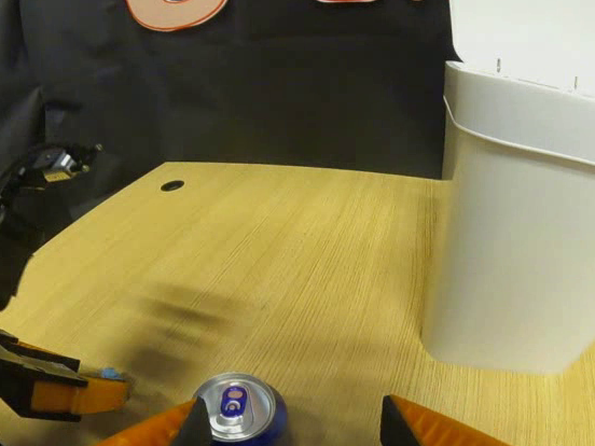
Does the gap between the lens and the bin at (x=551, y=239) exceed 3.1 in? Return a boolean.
True
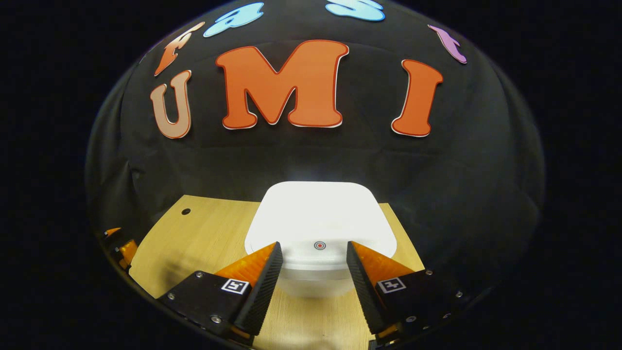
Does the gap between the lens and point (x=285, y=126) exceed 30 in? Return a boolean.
False
